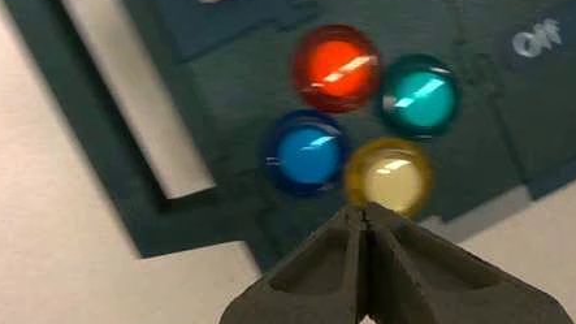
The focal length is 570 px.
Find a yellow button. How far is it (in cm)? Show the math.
Position in the image: (389, 175)
Opposite edges: (345, 164), (432, 184)
Size in the image = √((432 − 345)² + (184 − 164)²) = 89 px
True size ≈ 3.4 cm
Distance from the camera = focal length × true size / size in the image = 570 × 3.4 / 89 = 21.8 cm
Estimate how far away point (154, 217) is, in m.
0.208
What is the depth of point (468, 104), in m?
0.220
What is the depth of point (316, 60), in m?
0.203
